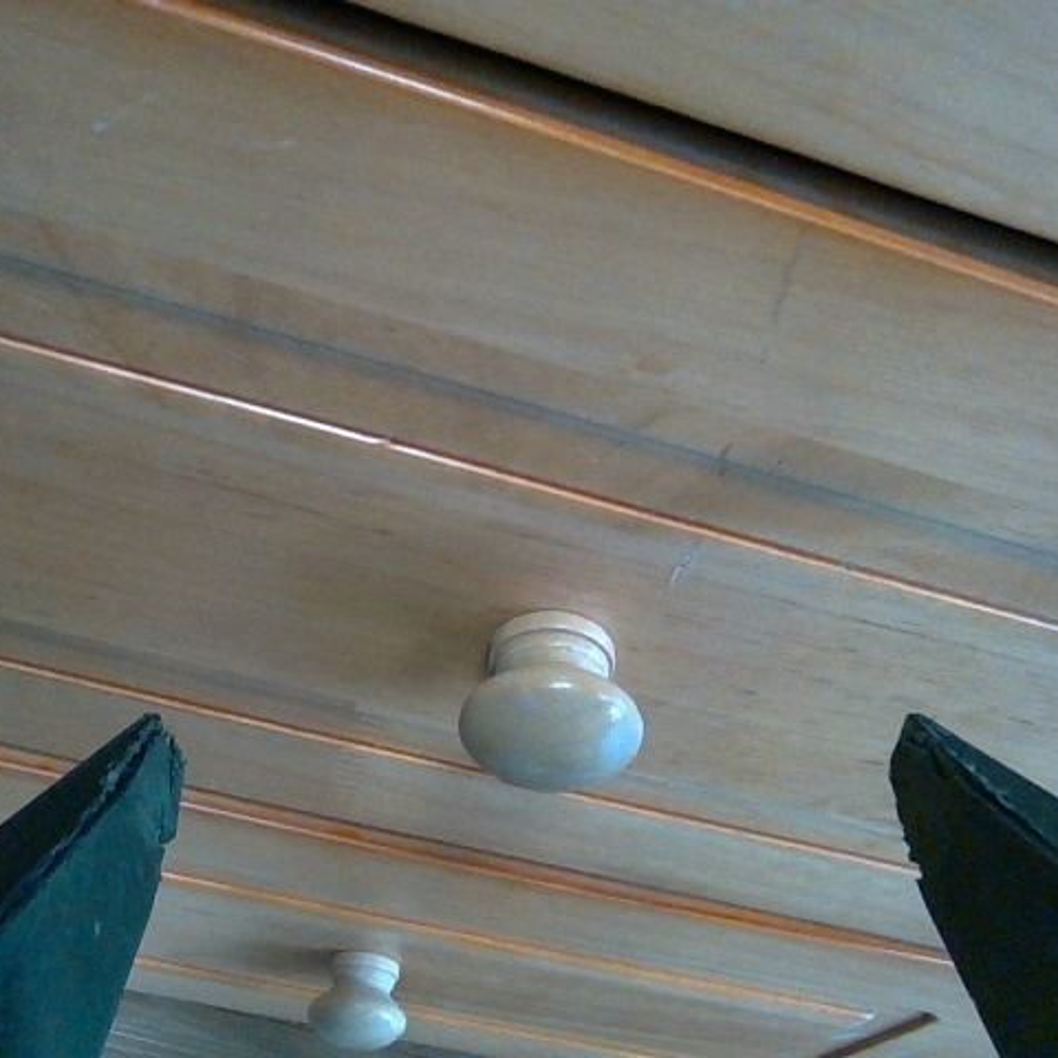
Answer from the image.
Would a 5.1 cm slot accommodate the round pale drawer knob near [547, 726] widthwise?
yes
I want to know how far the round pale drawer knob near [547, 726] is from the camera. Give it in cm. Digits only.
11.6
